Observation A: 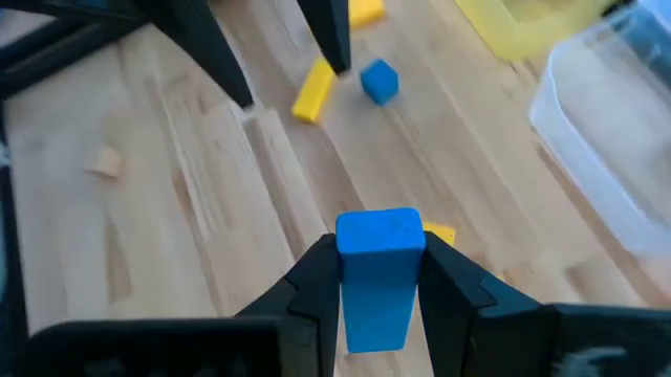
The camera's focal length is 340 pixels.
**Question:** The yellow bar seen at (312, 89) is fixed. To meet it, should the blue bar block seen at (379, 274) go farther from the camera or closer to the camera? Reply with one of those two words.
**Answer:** Farther

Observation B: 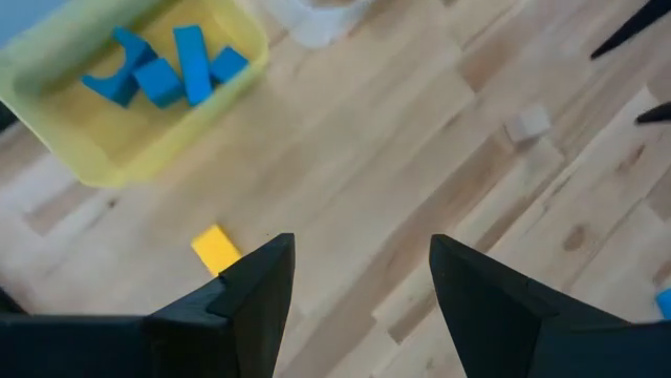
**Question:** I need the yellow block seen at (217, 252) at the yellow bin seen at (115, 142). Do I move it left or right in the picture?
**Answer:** Left

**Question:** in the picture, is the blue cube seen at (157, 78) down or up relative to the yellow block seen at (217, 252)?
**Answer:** Up

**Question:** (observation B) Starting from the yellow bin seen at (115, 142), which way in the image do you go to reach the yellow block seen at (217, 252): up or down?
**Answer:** Down

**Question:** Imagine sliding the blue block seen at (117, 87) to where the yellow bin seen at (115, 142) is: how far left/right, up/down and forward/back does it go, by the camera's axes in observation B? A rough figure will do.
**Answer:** Left: 17 mm, then down: 44 mm, then forward: 24 mm

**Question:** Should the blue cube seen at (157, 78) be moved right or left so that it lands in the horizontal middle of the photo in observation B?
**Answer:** Right

